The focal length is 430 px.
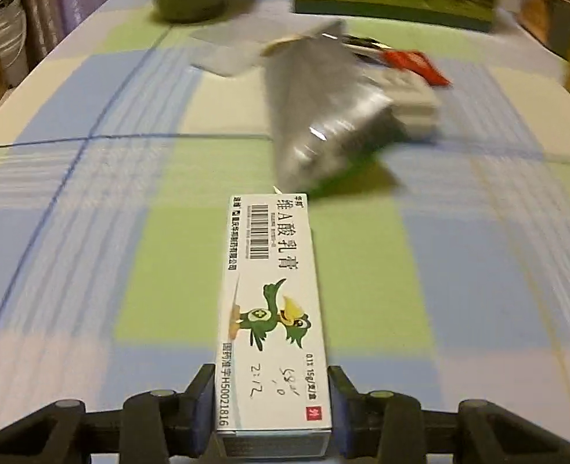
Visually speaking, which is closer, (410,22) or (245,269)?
(245,269)

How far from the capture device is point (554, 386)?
0.558ft

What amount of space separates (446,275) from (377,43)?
10.31 inches

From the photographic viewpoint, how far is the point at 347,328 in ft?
0.643

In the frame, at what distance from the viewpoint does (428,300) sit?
20.8 centimetres

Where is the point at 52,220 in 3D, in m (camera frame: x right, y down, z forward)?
(-0.146, -0.010, 0.246)

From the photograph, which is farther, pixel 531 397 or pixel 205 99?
pixel 205 99

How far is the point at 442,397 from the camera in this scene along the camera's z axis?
0.169 metres

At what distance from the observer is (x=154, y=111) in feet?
1.088

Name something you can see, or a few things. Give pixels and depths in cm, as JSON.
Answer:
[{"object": "ointment box", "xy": [274, 318], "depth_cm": 15.6}]

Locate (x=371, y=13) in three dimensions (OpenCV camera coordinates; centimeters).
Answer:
(11.0, -28.2, 49.9)

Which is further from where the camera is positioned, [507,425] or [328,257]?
[328,257]

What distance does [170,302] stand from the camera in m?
0.204

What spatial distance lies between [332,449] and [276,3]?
1.808 ft

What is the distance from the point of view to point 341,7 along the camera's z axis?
1.625 feet

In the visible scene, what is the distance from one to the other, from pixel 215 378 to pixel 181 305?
73mm

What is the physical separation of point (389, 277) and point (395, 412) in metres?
0.131

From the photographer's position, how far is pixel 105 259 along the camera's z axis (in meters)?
0.223
